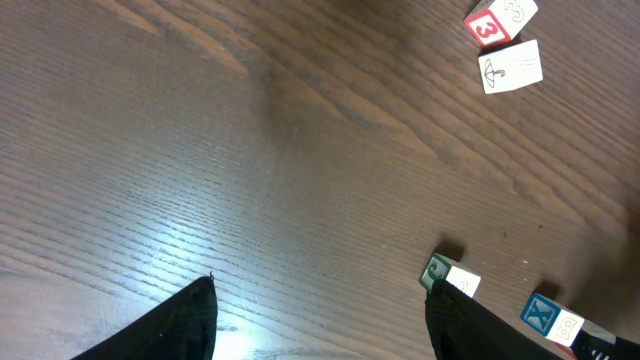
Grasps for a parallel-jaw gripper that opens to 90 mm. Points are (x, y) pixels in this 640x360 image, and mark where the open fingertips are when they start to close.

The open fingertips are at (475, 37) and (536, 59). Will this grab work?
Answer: No

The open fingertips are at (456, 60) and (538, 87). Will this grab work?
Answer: Yes

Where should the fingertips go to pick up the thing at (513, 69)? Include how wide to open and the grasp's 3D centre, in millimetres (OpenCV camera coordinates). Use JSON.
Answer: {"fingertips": [[457, 48], [539, 89]], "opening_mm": 84, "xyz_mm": [143, -89, 259]}

